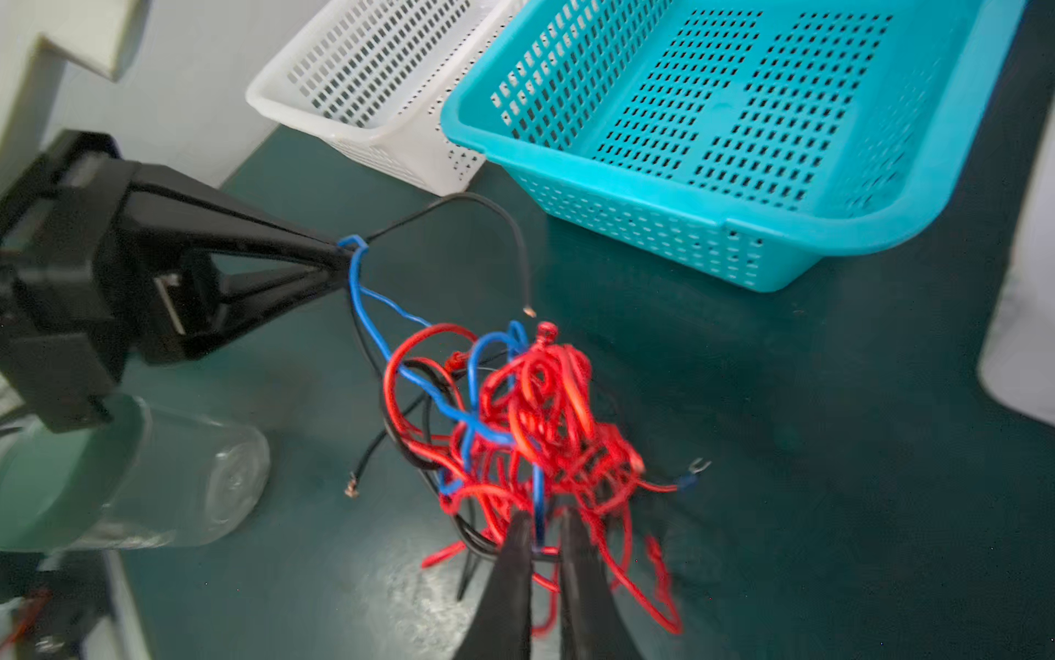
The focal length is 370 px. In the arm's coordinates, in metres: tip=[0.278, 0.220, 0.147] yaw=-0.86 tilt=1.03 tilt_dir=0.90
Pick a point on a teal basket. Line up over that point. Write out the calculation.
Teal basket: at (753, 138)
Spot straight below the gripper: (612, 541)
Gap right in the image: about 0.134 m
Gap up in the image: about 0.253 m
Image right, in the arm's axes = (cos(yaw), sin(yaw)) = (cos(-0.86), sin(-0.86)) = (0.652, -0.758)
Image up, in the arm's axes = (-sin(yaw), cos(yaw)) = (0.758, 0.652)
Move = gap right * image right + gap up * image up = 0.134 * (0.652, -0.758) + 0.253 * (0.758, 0.652) = (0.279, 0.063) m
Goal = tip + move = (0.278, 0.220) + (0.279, 0.063) = (0.557, 0.283) m
Length of the move = sqrt(0.279^2 + 0.063^2) = 0.286 m
Lined up before moving (within 0.02 m)? 0.286 >= 0.02, so no
